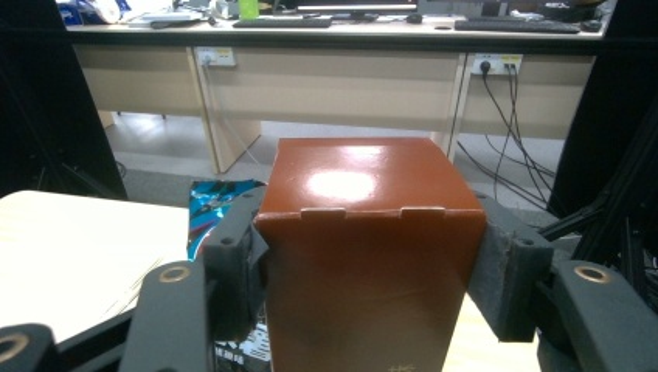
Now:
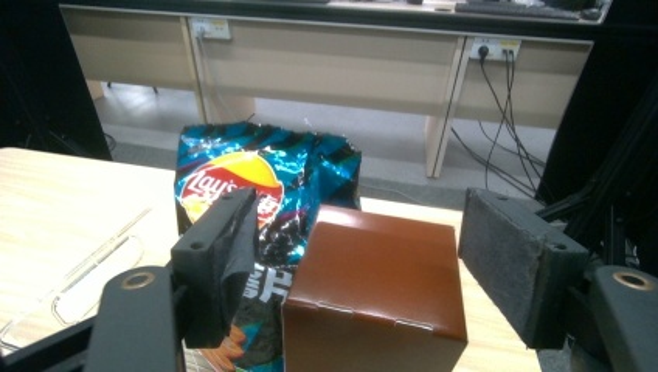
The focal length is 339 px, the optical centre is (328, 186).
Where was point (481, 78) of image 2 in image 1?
[485, 92]
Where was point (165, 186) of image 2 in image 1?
[178, 225]
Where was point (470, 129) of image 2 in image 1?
[477, 142]
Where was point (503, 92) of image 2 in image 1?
[507, 105]
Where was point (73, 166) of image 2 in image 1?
[87, 207]
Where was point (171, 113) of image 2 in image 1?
[179, 138]
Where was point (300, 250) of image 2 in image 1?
hidden
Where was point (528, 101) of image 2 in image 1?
[533, 113]
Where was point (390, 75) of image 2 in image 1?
[393, 93]
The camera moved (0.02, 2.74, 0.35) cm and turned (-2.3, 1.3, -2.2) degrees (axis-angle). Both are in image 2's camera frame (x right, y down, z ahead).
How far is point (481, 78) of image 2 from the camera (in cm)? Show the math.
Same point in image 1: (485, 92)
Lens distortion: small
Without the rotation = (485, 92) rotated by (2.3, -1.3, 2.2) degrees = (481, 84)
Shift in y = 84 - 78 = 6 px, too small to triangulate
Depth by eye ~ 137.3 cm
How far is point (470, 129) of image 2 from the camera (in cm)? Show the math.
Same point in image 1: (477, 142)
Lens distortion: small
Without the rotation = (477, 142) rotated by (2.3, -1.3, 2.2) degrees = (471, 134)
Shift in y = 134 - 129 = 5 px, too small to triangulate
Depth by eye ~ 213.7 cm
